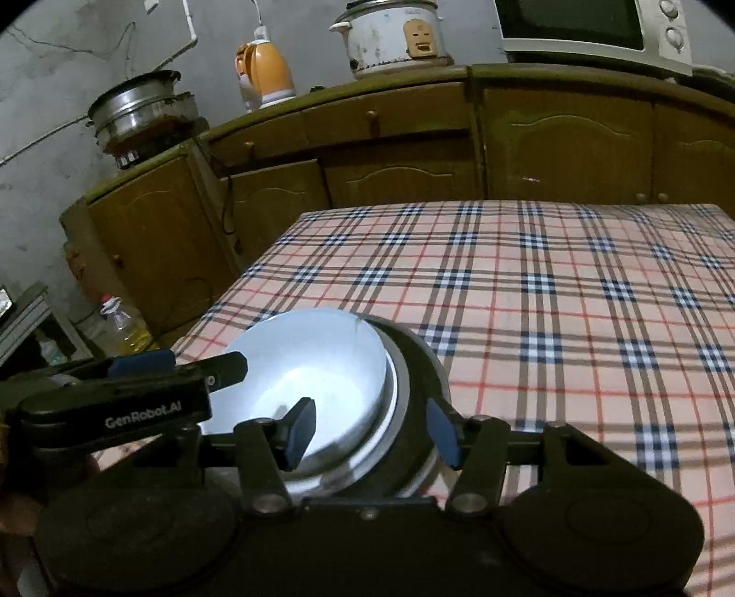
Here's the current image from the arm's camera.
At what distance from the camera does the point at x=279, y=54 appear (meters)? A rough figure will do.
About 0.74m.
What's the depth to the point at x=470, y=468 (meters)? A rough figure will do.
About 0.07m.
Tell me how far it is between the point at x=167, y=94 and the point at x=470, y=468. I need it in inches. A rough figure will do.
About 48in.
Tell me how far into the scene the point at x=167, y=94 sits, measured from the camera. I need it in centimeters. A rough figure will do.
About 77cm.
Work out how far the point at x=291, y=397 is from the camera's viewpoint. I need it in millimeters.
About 250mm.
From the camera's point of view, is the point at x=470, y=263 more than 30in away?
No.
